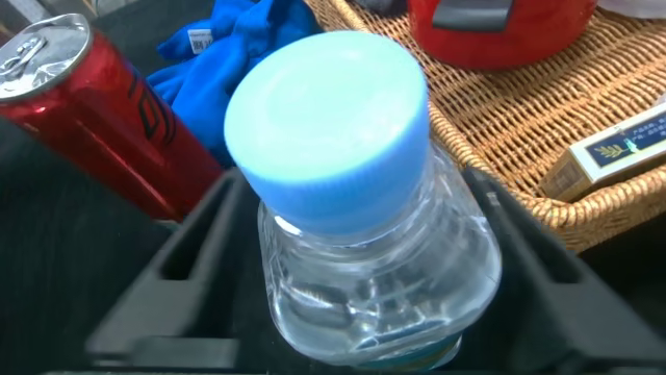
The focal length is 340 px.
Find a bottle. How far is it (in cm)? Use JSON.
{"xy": [380, 253], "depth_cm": 7.7}
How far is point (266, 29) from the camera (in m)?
0.297
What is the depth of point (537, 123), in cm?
22.6
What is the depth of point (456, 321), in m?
0.080
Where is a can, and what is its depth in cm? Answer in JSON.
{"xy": [77, 97], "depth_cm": 13.6}
